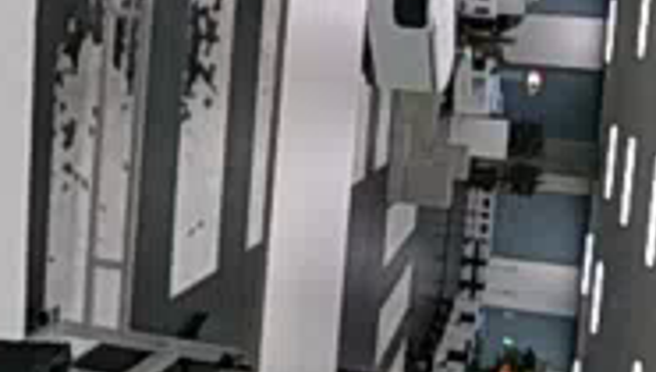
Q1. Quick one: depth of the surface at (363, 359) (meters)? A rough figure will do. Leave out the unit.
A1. 6.54

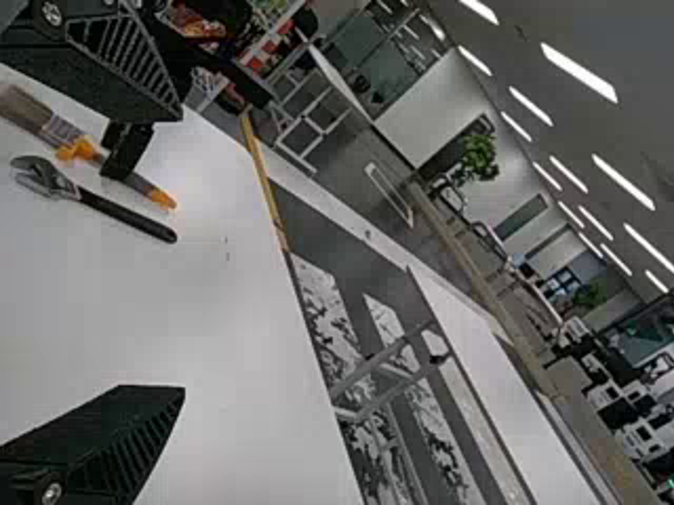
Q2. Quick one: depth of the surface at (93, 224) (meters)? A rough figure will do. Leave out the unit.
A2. 0.51

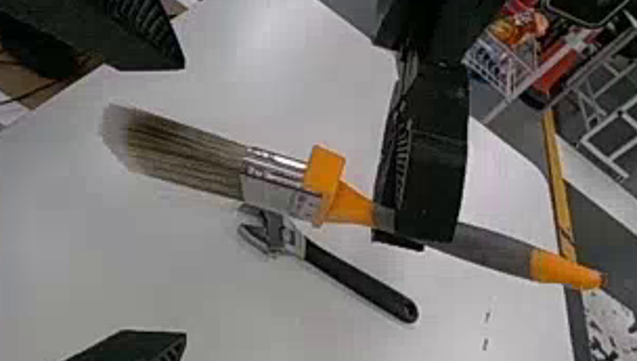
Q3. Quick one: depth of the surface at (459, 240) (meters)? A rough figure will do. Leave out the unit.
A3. 0.20

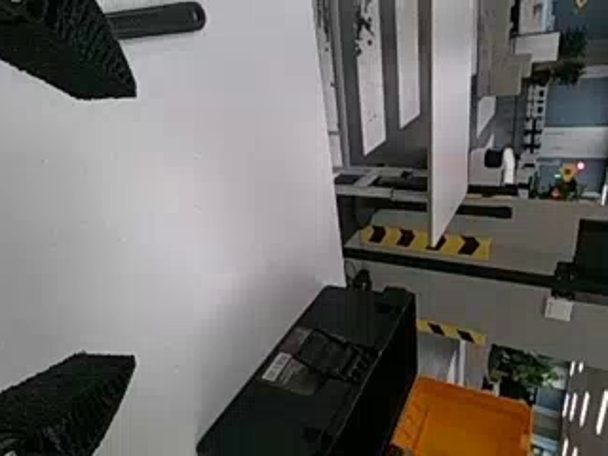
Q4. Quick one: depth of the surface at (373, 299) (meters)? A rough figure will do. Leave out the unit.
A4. 0.63

